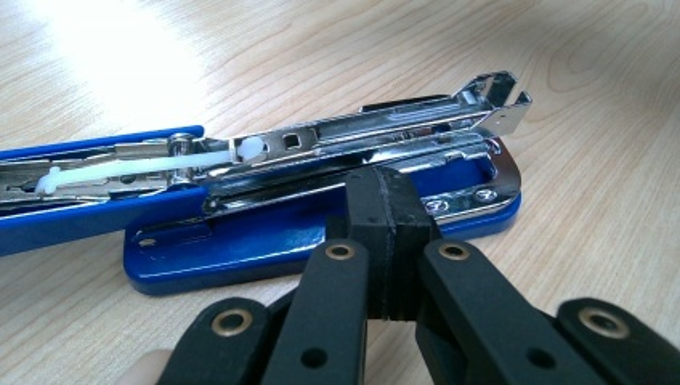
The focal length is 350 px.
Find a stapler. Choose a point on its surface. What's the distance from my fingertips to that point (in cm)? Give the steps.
Where the fingertips would meet: at (371, 199), depth: about 11.2 cm
Stapler: at (196, 193), depth: about 9.1 cm
Ahead = object depth - fingertip depth = 9.1 - 11.2 = -2.1 cm
Right of the fingertips: about -4.8 cm
Down from the fingertips: about -0.2 cm
Total distance = sqrt(ahead^2 + right^2 + down^2) = sqrt((-2.1)^2 + (-4.8)^2 + (-0.2)^2) = 5.2 cm
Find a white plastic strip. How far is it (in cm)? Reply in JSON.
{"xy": [119, 167], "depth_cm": 9.4}
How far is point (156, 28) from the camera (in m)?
0.19
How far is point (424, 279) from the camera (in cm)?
7.2
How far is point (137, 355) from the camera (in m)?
0.10
